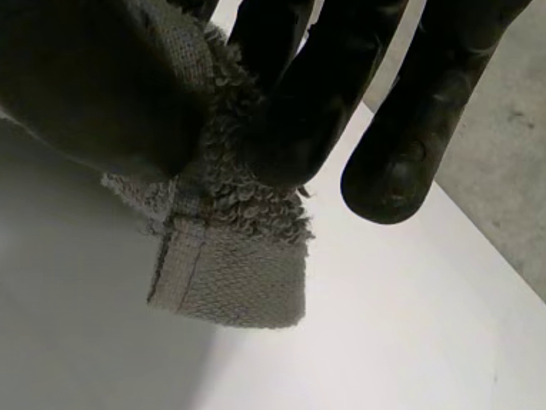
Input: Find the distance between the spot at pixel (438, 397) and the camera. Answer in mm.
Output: 341 mm
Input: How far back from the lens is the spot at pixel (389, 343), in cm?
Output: 34.0 cm
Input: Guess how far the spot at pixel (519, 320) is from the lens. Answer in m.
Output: 0.550 m
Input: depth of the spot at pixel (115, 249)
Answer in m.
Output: 0.228 m
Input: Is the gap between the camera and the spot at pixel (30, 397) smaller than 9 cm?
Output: Nope
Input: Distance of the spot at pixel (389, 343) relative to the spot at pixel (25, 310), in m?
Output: 0.226 m
